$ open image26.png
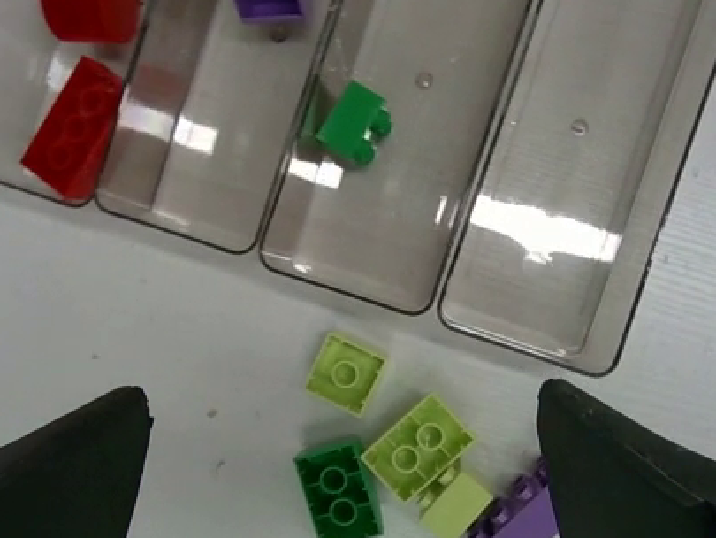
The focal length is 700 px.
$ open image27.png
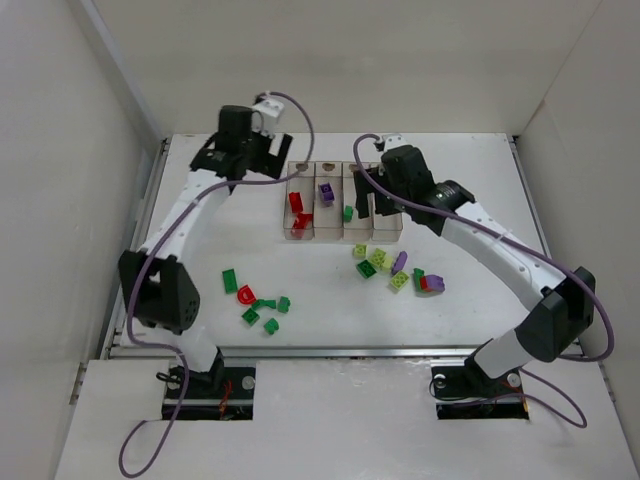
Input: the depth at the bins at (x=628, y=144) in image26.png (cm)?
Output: 34.4 cm.
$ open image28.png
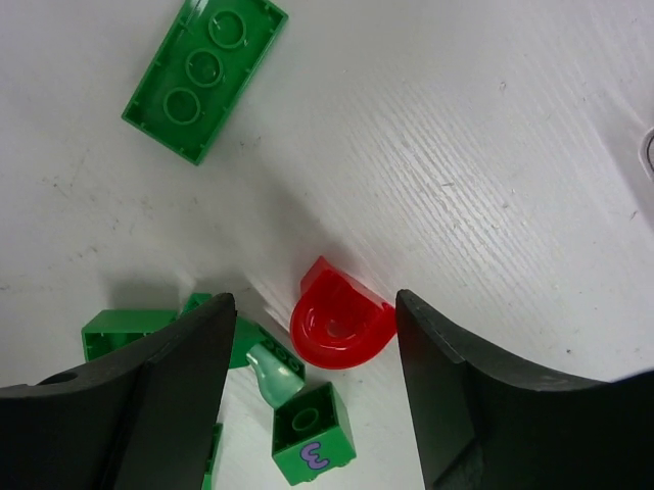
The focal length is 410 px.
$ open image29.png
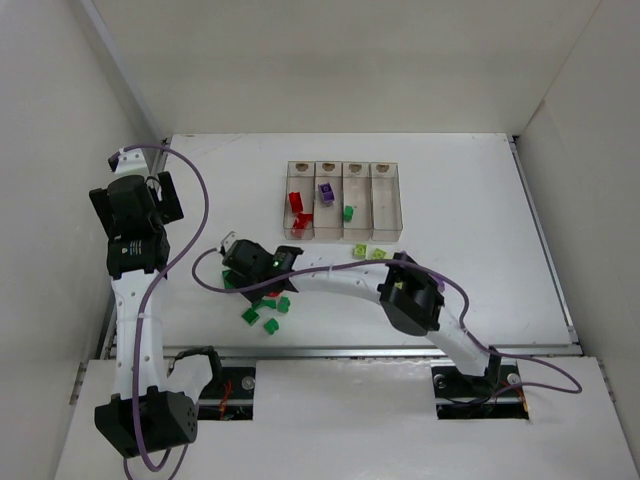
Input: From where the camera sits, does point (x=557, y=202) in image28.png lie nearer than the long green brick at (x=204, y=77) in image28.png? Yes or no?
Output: no
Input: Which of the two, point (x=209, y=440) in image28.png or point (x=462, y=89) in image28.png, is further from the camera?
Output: Point (x=462, y=89) in image28.png, I'd say.
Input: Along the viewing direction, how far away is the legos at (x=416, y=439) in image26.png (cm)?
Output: 33.3 cm, roughly.
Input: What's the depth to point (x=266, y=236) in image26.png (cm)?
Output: Approximately 36.3 cm.
